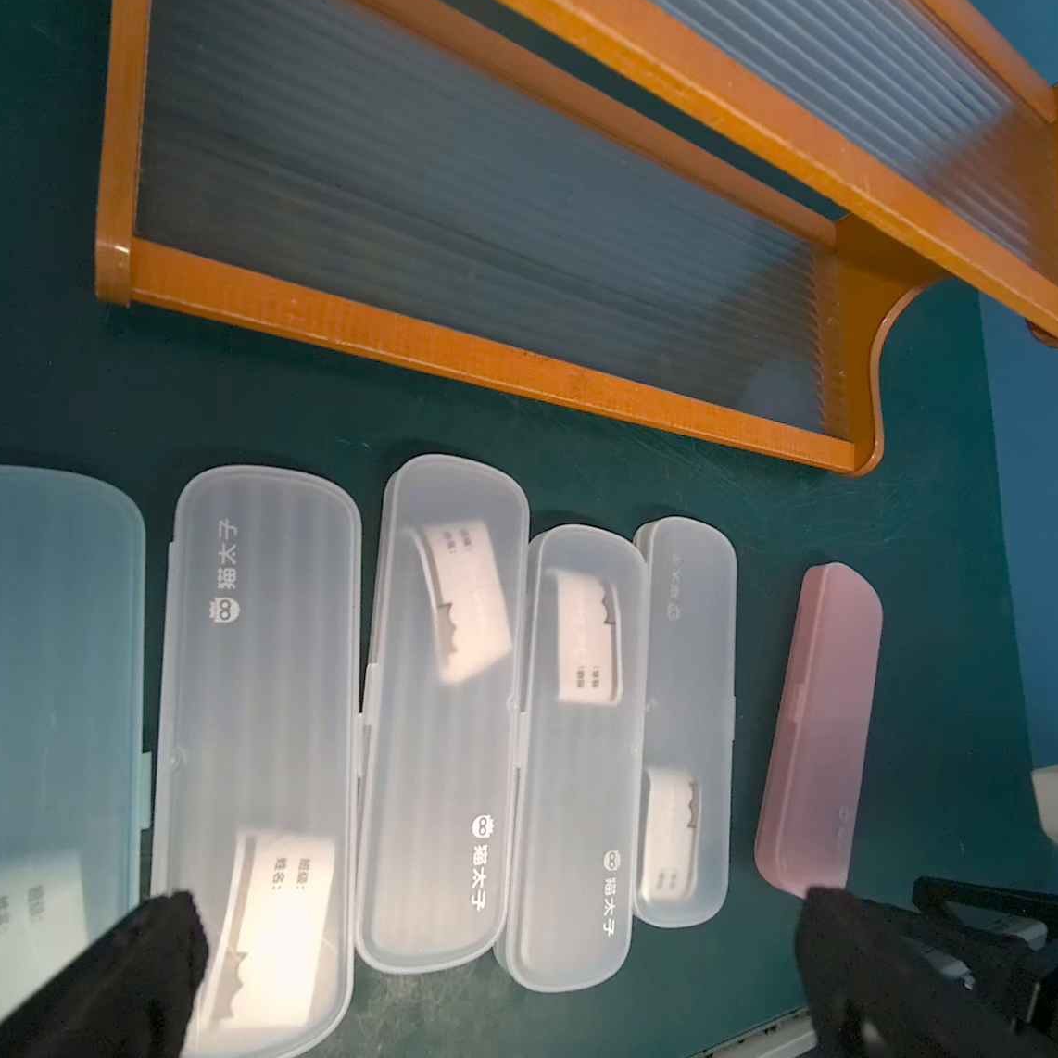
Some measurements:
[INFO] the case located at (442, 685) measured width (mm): 73
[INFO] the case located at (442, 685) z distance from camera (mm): 284
